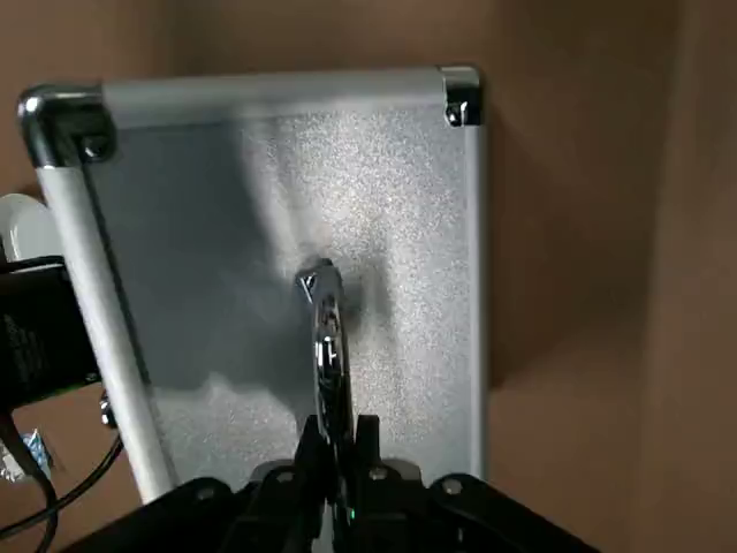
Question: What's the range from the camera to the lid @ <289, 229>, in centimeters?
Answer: The lid @ <289, 229> sits about 18.3 cm away.

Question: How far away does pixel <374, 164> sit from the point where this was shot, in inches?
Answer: Depth: 7.3 in.

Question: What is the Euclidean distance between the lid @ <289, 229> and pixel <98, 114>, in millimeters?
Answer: 76 mm or so.

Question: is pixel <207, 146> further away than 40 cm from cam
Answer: No.

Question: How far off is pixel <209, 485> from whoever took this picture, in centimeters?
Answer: Roughly 10.4 cm.

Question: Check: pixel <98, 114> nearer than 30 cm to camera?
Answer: Yes.

